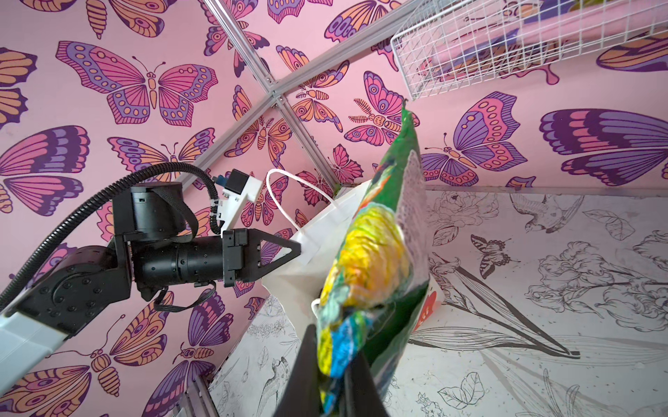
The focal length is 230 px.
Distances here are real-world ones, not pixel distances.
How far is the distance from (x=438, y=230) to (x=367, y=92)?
36.3 cm

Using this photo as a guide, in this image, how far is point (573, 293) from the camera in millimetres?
360

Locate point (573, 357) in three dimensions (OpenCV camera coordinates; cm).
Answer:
(33.3, 19.6, 31.8)

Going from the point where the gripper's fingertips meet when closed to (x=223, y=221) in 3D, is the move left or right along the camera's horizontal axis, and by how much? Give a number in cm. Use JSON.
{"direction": "left", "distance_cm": 14.6}

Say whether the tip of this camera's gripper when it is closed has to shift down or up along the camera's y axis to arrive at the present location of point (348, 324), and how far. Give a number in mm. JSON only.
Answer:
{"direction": "up", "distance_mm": 17}

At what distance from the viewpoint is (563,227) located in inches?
16.68

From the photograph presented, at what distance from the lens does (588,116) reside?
1.279 feet

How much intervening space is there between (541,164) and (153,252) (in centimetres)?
69.1

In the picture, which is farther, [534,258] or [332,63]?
[332,63]

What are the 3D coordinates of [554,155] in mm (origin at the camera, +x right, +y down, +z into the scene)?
(441, -87, 457)

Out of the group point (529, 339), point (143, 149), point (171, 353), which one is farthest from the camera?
point (171, 353)

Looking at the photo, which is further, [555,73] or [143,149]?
[143,149]

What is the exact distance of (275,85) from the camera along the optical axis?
711 mm

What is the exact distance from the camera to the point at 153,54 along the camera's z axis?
568 mm

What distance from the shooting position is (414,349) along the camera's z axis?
424 mm

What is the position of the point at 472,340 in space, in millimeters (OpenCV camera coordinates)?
(240, 213, 389)

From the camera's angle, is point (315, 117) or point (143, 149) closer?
point (143, 149)

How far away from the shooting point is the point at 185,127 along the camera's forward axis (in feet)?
2.033

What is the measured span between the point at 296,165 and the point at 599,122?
731mm

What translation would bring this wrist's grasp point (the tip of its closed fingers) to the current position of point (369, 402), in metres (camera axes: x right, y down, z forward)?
(0.012, -0.004, -0.036)

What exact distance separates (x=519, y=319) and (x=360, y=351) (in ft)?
1.444

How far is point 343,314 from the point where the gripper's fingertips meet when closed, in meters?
0.029

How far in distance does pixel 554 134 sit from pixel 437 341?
41.4cm

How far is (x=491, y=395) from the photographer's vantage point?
0.336 m

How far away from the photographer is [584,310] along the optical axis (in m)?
0.342

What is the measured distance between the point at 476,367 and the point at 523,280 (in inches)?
6.32

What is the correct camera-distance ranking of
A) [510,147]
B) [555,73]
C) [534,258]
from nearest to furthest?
[555,73] < [534,258] < [510,147]
